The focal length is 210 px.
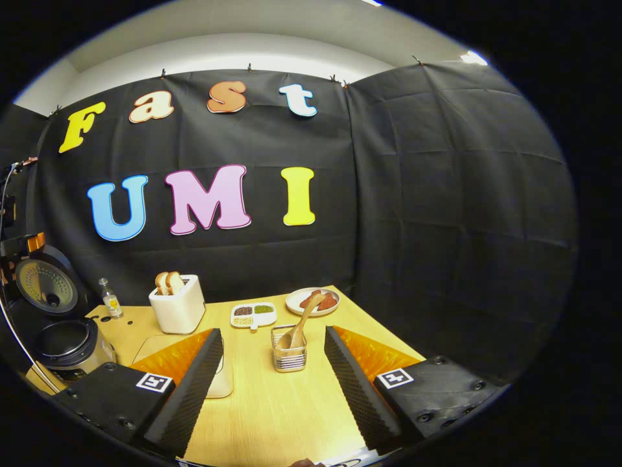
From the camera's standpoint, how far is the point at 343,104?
1.256 m

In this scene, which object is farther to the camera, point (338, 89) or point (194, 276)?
point (338, 89)

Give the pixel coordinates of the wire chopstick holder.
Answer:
(288,357)

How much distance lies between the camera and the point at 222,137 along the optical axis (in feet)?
2.762

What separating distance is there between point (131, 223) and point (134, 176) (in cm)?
24.6

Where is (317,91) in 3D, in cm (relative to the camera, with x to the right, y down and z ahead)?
(11.0, -114.9, 116.1)

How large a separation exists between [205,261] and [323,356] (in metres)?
0.677

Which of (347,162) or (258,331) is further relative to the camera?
(347,162)

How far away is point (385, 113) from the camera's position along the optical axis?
107.8 cm

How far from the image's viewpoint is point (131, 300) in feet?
2.143

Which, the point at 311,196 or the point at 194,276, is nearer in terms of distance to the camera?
the point at 194,276

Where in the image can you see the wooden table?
(269,415)

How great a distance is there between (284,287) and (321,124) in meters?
1.103

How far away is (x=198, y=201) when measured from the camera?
0.805m

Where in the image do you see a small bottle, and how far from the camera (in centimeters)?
[111, 301], 47.1 centimeters

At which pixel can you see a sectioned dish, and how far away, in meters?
[254, 314], 0.665 meters

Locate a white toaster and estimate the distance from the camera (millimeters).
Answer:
(177, 308), 490 millimeters

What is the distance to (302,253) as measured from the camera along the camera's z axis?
1.056 metres

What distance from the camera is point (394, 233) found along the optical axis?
106.9cm

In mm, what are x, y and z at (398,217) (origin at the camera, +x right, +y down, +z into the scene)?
(476, -97, 1054)

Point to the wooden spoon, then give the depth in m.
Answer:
(295,333), 0.429 m

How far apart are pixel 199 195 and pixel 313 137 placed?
2.423 ft

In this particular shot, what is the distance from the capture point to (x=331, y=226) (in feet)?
3.727
